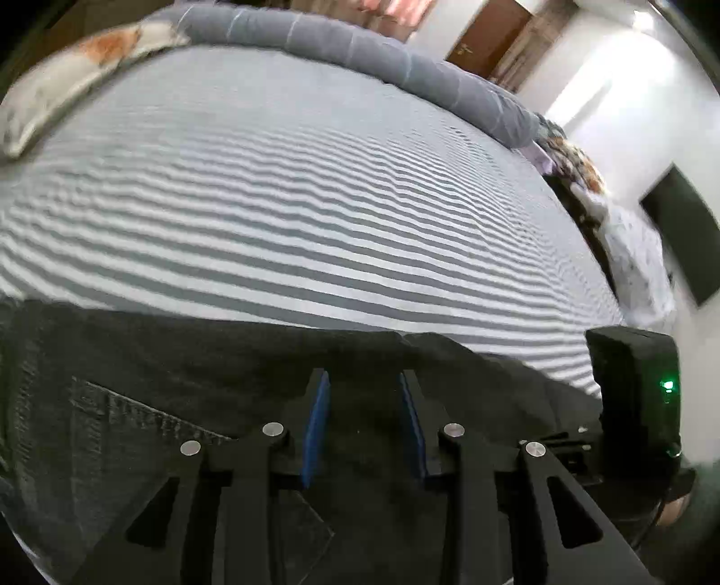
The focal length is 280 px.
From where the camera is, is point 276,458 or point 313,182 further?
point 313,182

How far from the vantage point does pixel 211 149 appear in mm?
217

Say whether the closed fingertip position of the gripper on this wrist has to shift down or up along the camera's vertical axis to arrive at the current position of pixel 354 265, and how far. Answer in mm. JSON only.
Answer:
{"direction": "up", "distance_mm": 66}

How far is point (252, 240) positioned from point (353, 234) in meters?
0.09

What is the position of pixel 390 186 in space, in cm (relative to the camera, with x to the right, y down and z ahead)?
(3.5, -14.0, 30.7)

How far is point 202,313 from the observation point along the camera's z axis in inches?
5.88

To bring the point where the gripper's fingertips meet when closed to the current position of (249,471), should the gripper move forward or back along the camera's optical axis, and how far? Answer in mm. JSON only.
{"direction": "back", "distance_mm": 74}

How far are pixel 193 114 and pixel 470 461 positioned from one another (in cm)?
40.4

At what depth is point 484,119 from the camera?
0.76 metres

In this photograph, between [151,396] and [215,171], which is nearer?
[151,396]

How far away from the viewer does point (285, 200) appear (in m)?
0.22

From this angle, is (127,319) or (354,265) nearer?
(127,319)

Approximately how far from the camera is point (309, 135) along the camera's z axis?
0.967ft

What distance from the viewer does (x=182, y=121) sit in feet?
0.72

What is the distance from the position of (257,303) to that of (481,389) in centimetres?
19.1

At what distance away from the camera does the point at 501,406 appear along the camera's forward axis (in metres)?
0.21

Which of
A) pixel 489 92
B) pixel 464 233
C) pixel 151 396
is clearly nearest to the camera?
pixel 151 396

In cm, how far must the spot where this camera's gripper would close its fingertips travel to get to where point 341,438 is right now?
5.0

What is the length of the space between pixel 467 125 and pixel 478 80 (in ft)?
0.76

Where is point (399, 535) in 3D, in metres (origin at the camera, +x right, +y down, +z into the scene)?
(0.023, 0.141, 0.124)

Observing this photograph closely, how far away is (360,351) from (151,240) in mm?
171

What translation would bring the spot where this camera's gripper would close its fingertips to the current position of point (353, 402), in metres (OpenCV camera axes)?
(-0.005, 0.027, 0.034)

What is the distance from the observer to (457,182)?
1.320ft

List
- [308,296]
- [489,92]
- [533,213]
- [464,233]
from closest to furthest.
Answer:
[308,296], [464,233], [533,213], [489,92]

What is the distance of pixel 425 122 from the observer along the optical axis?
1.731 feet

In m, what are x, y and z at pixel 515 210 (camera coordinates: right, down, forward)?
(0.315, -0.191, 0.478)

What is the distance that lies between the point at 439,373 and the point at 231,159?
0.27 meters
